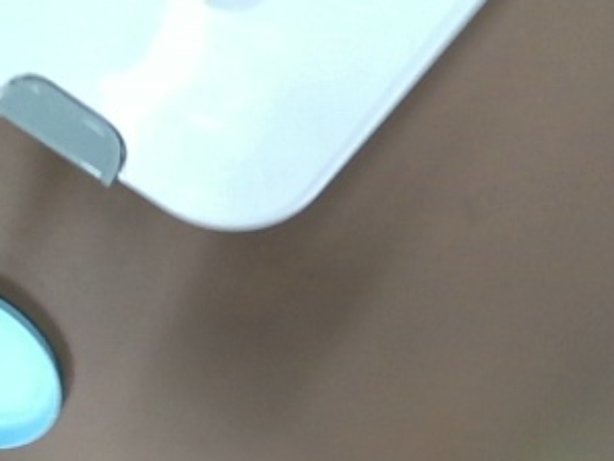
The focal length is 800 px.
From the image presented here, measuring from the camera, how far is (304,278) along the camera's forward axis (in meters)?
0.61

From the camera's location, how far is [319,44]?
14.56 inches

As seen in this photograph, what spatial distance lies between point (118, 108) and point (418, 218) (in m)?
0.25

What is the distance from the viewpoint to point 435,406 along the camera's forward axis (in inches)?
25.92

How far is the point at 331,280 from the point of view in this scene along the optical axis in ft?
2.01

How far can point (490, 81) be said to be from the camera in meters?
0.52

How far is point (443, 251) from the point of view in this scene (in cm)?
58.6

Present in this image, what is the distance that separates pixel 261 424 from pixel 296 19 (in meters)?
0.42

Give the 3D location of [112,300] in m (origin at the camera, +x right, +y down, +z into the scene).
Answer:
(-0.157, 0.058, 0.650)

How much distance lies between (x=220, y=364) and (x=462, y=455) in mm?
226

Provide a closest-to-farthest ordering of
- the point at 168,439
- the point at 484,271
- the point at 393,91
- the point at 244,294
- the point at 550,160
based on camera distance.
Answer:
the point at 393,91, the point at 550,160, the point at 484,271, the point at 244,294, the point at 168,439

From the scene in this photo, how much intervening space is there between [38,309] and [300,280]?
0.738 ft

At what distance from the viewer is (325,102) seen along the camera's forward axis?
15.03 inches

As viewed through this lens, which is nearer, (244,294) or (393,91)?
(393,91)

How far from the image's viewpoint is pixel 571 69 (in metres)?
0.51

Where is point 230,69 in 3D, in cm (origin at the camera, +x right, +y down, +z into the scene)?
(-3.5, -7.3, 38.2)

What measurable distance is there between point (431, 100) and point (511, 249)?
126 mm

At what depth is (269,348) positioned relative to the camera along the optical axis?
0.65 metres

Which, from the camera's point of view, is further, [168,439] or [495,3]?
[168,439]

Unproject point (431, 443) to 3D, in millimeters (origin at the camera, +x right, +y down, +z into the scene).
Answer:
(108, 185, 679)

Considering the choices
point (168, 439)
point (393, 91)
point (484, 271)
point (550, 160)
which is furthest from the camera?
point (168, 439)

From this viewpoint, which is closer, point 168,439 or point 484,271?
point 484,271

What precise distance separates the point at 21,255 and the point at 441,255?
1.078ft
